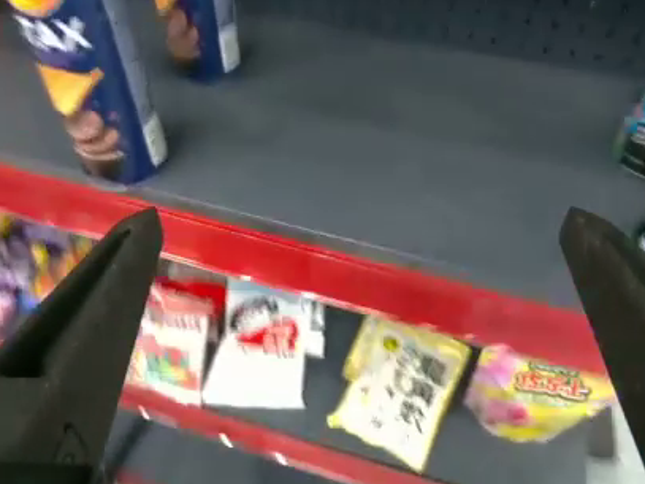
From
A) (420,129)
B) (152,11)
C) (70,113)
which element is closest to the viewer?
(70,113)

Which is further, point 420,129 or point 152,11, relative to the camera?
point 152,11

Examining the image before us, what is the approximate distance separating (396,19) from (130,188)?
32.9 centimetres

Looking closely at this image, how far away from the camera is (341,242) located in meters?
0.359

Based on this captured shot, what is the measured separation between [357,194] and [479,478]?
47.0 centimetres

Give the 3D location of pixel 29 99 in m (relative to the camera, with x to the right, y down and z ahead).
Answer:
(-0.261, -0.128, 0.466)

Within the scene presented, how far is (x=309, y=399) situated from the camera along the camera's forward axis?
71.7cm

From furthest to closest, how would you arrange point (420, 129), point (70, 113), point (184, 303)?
point (184, 303), point (420, 129), point (70, 113)

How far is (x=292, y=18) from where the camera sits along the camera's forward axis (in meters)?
0.578

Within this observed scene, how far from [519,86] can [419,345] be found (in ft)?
1.292

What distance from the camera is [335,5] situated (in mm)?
550

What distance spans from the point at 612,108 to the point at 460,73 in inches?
5.49

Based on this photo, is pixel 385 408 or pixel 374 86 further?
pixel 385 408

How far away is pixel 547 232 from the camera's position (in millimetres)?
371

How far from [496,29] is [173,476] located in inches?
38.69

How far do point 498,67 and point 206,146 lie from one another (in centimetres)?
29.8

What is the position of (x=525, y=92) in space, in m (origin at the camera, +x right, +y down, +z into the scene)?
(0.190, -0.138, 0.485)

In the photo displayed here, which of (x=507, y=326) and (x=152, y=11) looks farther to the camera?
(x=152, y=11)

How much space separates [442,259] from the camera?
0.351 m

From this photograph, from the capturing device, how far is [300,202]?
383 mm

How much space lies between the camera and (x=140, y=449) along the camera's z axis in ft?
3.508

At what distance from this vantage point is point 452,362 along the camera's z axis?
2.426 ft

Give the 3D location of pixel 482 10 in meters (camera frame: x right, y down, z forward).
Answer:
(0.157, -0.225, 0.509)
